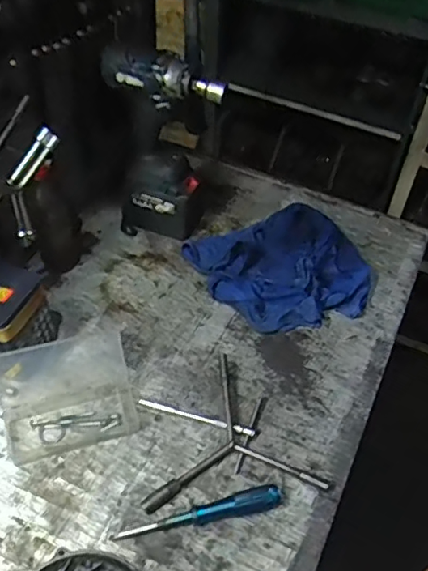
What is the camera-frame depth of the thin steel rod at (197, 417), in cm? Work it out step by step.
Edges: (137, 402), (257, 434)
Physical size across the view ≈ 16.2 cm
Size in the image = sqrt((257 - 137)^2 + (434 - 402)^2) = 124 px
Focal length ≈ 540 px
Depth = focal length * physical size / size in the image = 540 * 16.2 / 124 = 70.5 cm
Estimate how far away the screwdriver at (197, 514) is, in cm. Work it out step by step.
Edges: (109, 538), (283, 494)
Physical size across the view ≈ 20.6 cm
Size in the image = sqrt((283 - 109)^2 + (538 - 494)^2) = 179 px
Depth = focal length * physical size / size in the image = 540 * 20.6 / 179 = 62.1 cm
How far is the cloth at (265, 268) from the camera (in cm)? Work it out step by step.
Edges: (215, 300), (357, 249)
Physical size across the view ≈ 24.0 cm
Size in the image = sqrt((357 - 215)^2 + (300 - 249)^2) = 151 px
Depth = focal length * physical size / size in the image = 540 * 24.0 / 151 = 85.8 cm
